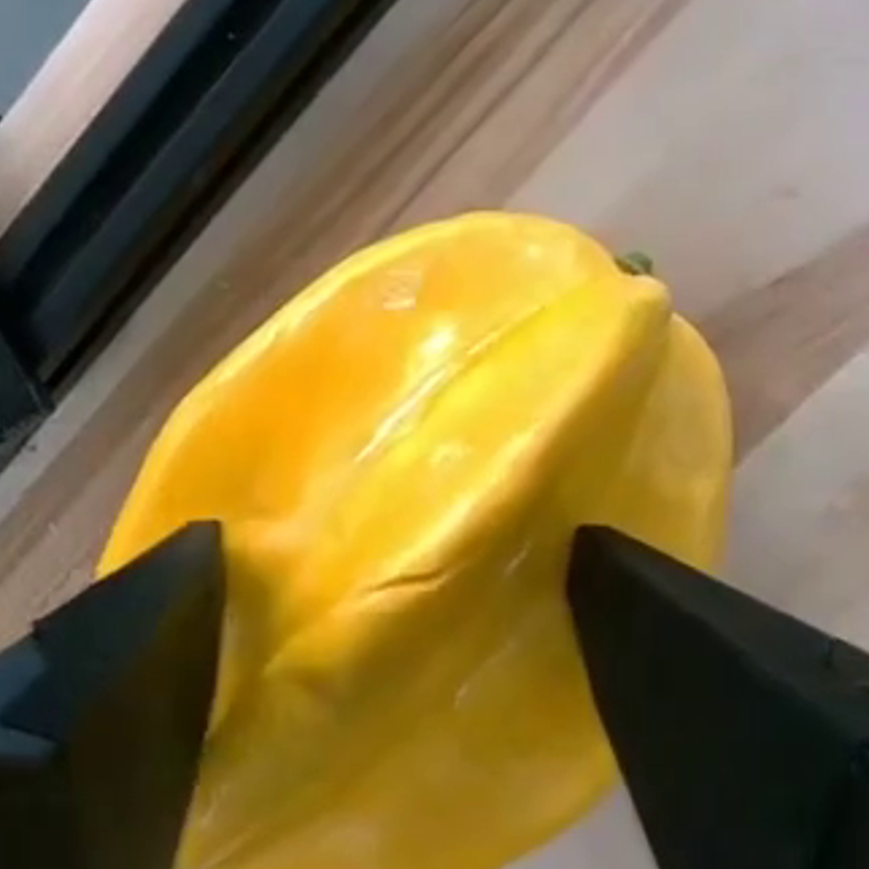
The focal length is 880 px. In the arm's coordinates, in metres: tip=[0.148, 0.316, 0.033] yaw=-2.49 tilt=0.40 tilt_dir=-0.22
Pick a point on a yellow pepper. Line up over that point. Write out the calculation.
Yellow pepper: at (441, 462)
Going straight down, the gripper lands at: (415, 567)
Error right in the image ≈ 0.004 m
Error up in the image ≈ 0.013 m
Image right, in the arm's axes = (cos(yaw), sin(yaw)) = (cos(-2.49), sin(-2.49)) = (-0.795, -0.606)
Image up, in the arm's axes = (-sin(yaw), cos(yaw)) = (0.606, -0.795)
Move = error right · image right + error up · image up = 0.004 · (-0.795, -0.606) + 0.013 · (0.606, -0.795) = (0.005, -0.013) m
New position = tip + move = (0.148, 0.316) + (0.005, -0.013) = (0.153, 0.303) m
Length of the move = √(0.005² + (-0.013)²) = 0.014 m
Lined up already (within 0.02 m)? 0.014 < 0.02, so yes
